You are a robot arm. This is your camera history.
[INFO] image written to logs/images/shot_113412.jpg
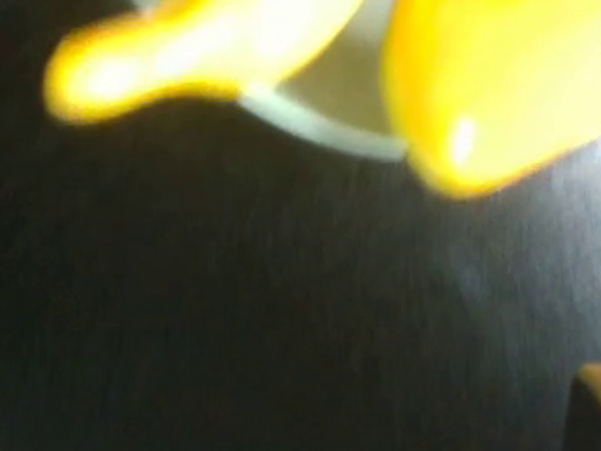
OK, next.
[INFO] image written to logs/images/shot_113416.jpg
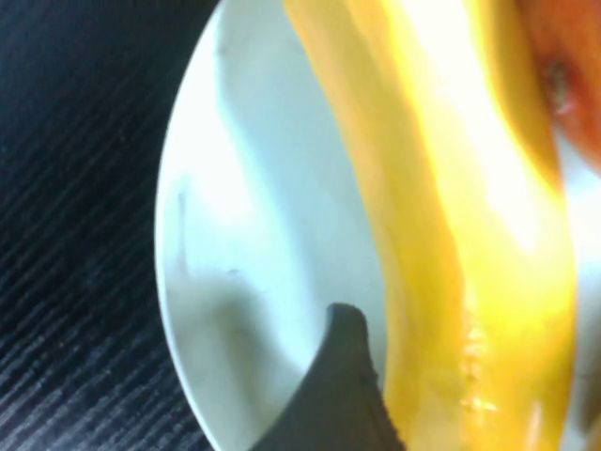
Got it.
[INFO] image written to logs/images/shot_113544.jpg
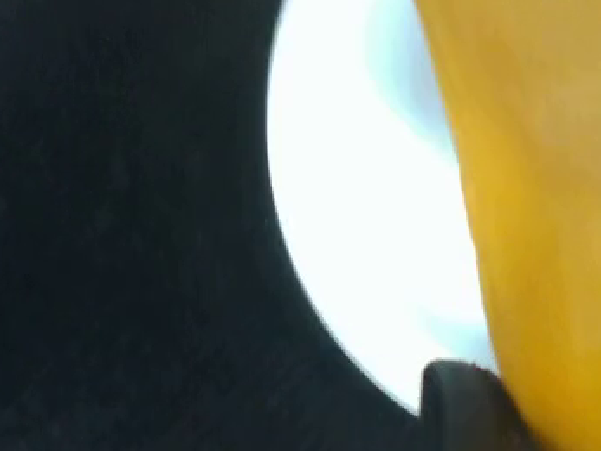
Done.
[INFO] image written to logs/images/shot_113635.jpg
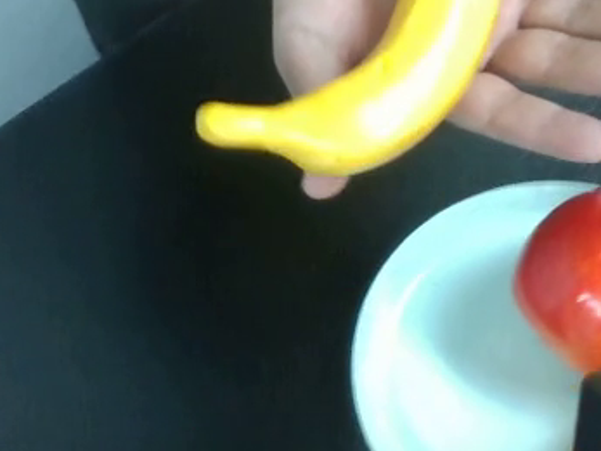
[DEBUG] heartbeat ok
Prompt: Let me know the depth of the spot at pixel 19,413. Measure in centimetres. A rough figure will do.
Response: That's 54 centimetres.

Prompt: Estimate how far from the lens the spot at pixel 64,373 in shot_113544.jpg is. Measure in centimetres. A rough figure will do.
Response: About 33 centimetres from the camera.

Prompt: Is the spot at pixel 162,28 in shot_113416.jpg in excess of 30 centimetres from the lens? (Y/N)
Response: N

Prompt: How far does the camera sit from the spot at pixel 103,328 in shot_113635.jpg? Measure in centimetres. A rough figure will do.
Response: Approximately 55 centimetres.

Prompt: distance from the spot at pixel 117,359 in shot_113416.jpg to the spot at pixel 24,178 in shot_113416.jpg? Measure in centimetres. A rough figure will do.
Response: It's about 5 centimetres.

